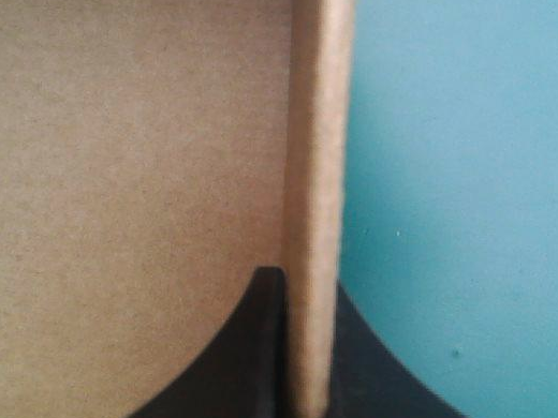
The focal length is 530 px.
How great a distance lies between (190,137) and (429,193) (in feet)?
0.398

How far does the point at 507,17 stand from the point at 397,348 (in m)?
0.159

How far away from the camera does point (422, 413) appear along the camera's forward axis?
0.228 feet

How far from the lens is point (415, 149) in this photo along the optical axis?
9.52 inches

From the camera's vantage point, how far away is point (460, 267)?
0.244 metres

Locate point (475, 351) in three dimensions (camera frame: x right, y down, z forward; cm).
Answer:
(8.9, 6.4, 24.6)

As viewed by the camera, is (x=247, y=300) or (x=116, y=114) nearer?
(x=247, y=300)

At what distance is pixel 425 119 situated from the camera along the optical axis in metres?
0.240

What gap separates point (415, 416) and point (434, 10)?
0.211 meters

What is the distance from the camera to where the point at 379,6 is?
23.9 centimetres

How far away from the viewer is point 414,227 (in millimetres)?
245

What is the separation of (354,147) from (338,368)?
17.4cm

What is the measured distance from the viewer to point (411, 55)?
0.239m

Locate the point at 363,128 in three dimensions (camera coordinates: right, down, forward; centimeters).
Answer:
(3.9, -3.8, 24.4)

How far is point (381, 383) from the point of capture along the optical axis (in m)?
0.077

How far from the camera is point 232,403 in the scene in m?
0.071

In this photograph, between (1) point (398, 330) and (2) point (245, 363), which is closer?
(2) point (245, 363)

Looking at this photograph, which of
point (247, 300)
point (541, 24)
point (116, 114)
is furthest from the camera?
point (541, 24)

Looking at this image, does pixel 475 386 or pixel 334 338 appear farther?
pixel 475 386

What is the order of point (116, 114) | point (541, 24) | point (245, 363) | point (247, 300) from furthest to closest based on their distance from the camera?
1. point (541, 24)
2. point (116, 114)
3. point (247, 300)
4. point (245, 363)

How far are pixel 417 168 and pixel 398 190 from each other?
0.013 meters

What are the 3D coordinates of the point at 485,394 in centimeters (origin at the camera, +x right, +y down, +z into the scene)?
(9.3, 8.4, 24.7)
